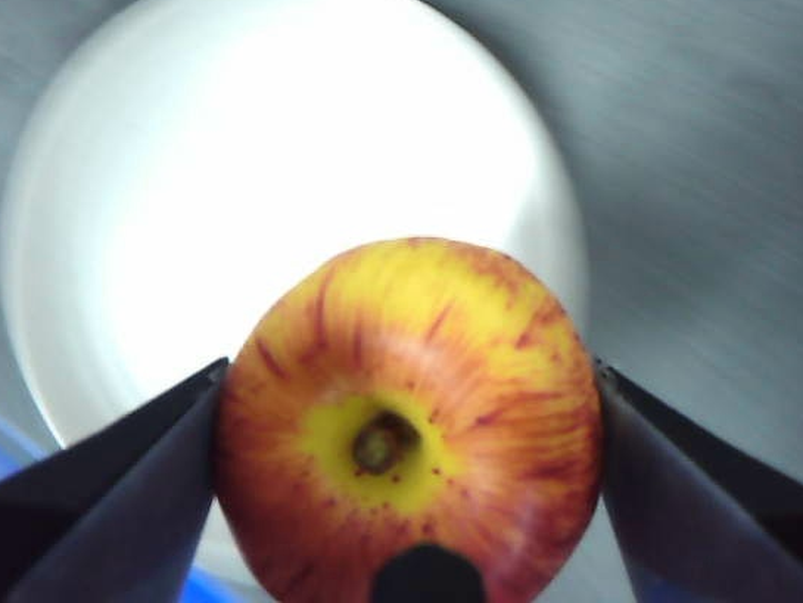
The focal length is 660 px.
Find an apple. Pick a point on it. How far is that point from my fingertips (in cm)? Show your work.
Where the fingertips would meet: pixel (419, 375), depth ≈ 13.4 cm
Apple: pixel (410, 400), depth ≈ 10.4 cm
Ahead = object depth - fingertip depth = 10.4 - 13.4 = -3.0 cm
Right of the fingertips ≈ -0.1 cm
Down from the fingertips ≈ -0.2 cm
Distance = √(ahead² + right² + down²) = √((-3.0)² + (-0.1)² + (-0.2)²) = 3.0 cm
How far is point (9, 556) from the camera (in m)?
0.07
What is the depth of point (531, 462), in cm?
10.0
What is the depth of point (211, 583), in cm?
25.0
